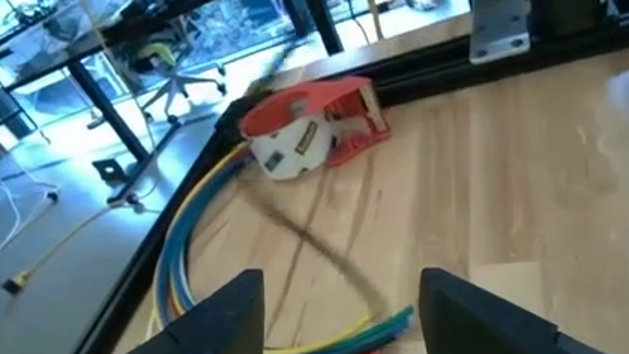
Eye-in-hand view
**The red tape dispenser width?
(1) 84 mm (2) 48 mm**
(1) 84 mm

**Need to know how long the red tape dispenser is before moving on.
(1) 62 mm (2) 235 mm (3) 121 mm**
(3) 121 mm

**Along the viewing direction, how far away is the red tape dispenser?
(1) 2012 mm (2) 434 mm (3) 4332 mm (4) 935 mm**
(2) 434 mm

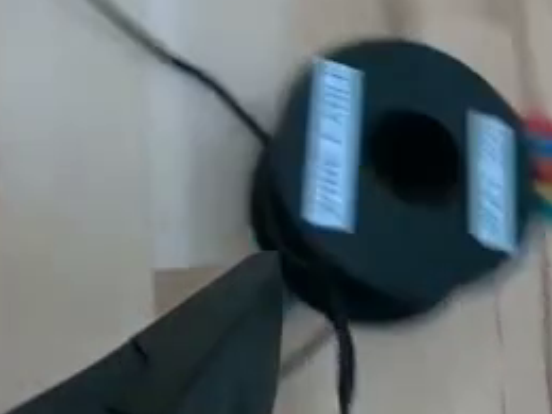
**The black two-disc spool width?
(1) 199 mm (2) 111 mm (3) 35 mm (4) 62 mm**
(4) 62 mm

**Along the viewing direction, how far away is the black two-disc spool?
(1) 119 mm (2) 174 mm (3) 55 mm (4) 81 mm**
(2) 174 mm

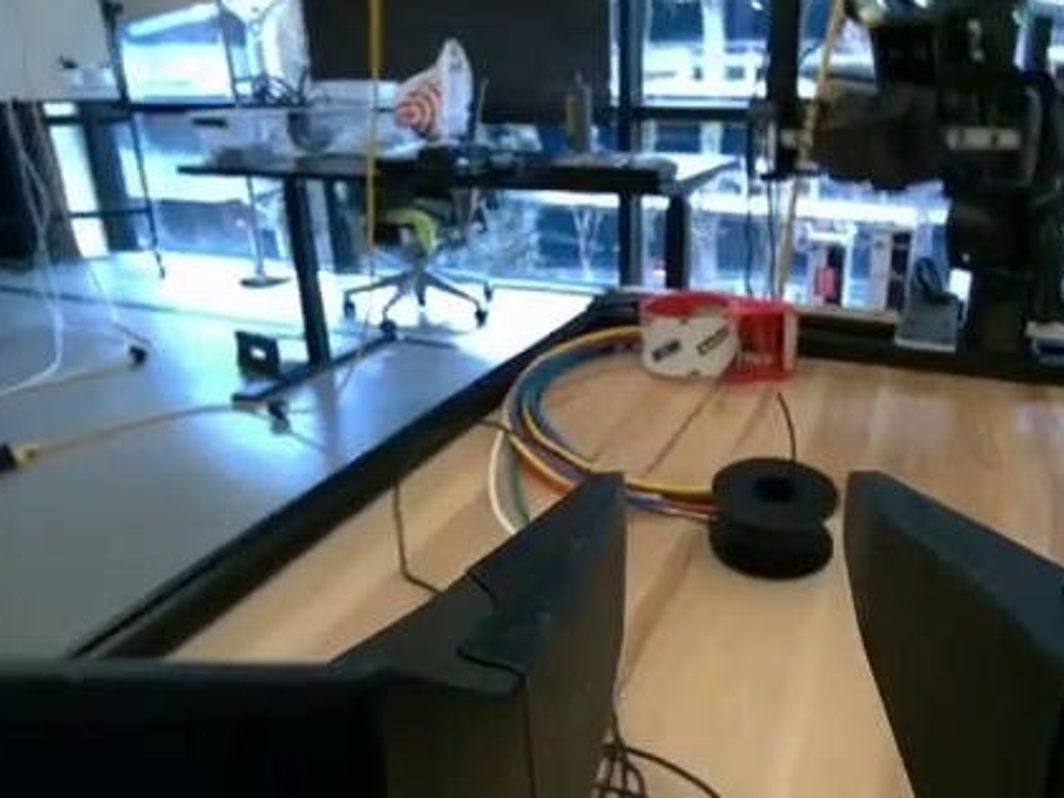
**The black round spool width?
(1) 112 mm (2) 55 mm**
(2) 55 mm

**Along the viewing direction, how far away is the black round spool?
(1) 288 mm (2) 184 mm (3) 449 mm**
(3) 449 mm

